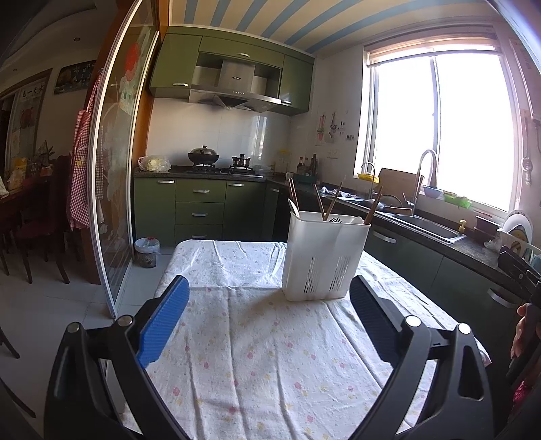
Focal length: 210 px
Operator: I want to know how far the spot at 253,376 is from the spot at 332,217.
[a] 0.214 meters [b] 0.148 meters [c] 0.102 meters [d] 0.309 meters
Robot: d
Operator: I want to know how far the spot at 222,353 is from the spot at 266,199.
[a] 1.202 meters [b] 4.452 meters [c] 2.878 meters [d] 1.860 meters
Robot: d
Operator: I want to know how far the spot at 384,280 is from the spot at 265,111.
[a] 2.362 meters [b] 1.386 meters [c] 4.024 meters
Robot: a
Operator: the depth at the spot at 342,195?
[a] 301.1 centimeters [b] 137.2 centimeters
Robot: b
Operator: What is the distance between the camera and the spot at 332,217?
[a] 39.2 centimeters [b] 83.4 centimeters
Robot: a
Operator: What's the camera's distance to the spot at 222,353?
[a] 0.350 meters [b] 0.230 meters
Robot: b
